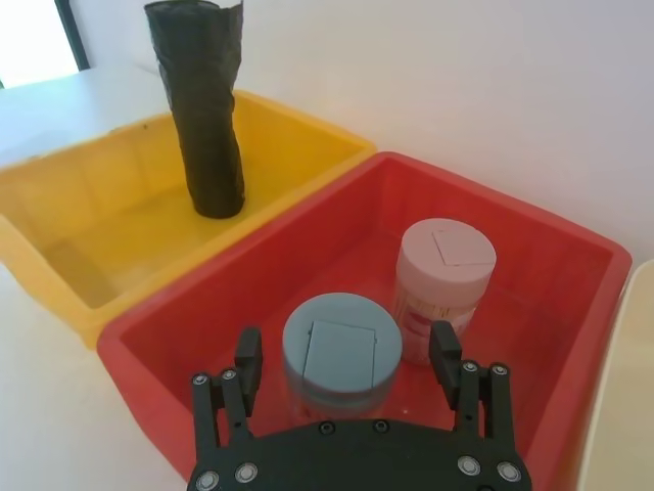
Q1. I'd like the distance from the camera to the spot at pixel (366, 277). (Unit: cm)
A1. Depth: 30.7 cm.

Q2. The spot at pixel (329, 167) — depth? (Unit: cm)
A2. Somewhere near 35.6 cm.

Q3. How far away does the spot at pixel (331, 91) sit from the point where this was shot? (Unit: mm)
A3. 367 mm.

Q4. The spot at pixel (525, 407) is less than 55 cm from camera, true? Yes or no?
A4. yes

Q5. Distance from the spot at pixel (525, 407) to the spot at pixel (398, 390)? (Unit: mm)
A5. 75 mm

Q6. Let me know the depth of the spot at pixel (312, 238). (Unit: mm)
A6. It's 277 mm away.

